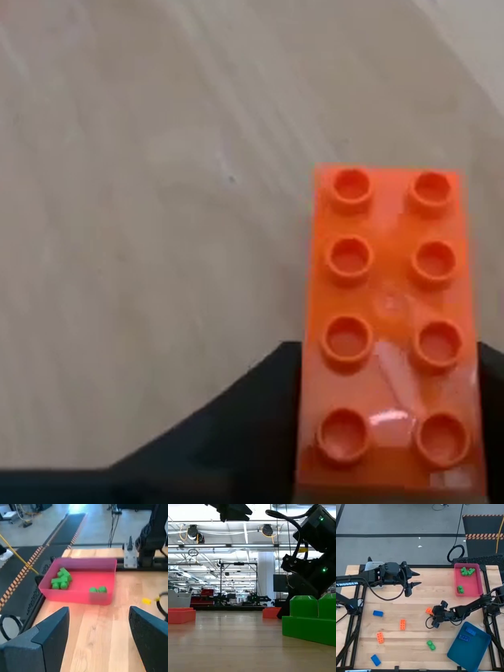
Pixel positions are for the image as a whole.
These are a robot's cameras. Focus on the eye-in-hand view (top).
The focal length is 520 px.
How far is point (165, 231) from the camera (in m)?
0.11
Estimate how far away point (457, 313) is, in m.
0.10
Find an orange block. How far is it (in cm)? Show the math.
Location: (384, 320)
Edges: (390, 490), (400, 170)
Span in the image = √((400 - 390)² + (490 - 170)²) = 320 px
Real span ≈ 6.2 cm
Distance = focal length × real span / span in the image = 520 × 6.2 / 320 = 10.1 cm
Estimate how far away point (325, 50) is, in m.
0.13
